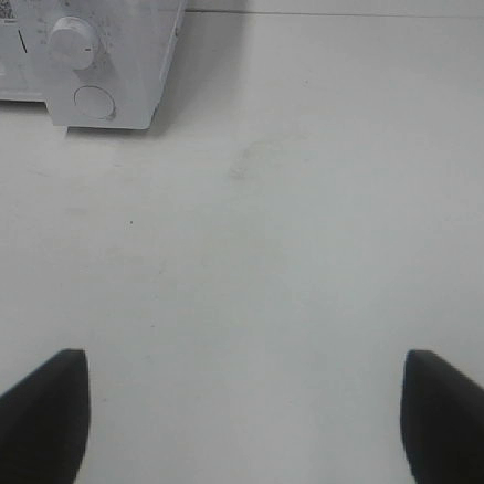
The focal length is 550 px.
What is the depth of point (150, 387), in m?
0.357
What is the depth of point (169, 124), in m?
0.535
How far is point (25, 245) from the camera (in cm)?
43.9
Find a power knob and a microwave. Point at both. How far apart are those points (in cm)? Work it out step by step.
Power knob: at (74, 43), depth ≈ 43.2 cm
Microwave: at (94, 60), depth ≈ 45.7 cm
Difference in the image plane ≈ 1.0 cm
Depth difference = 45.7 - 43.2 = 2.5 cm
Distance = √(difference in the image plane² + depth difference²) = √(1.0² + 2.5²) = 2.7 cm
